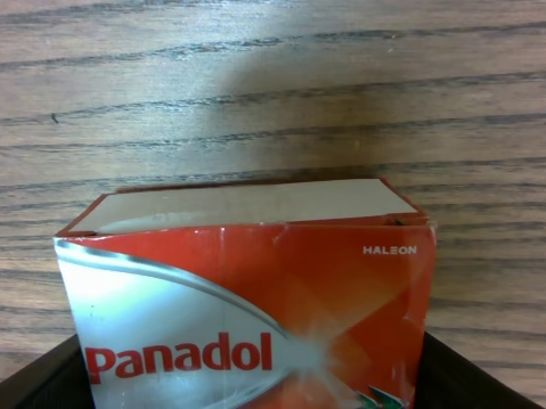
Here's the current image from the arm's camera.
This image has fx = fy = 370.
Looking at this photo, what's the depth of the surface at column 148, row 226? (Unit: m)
0.063 m
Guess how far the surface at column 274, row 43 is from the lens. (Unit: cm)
8.6 cm
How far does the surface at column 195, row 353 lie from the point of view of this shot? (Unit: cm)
6.6 cm
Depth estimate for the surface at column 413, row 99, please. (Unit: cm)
9.0 cm
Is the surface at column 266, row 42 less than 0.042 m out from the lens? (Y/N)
N
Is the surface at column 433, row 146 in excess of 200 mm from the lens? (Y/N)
N
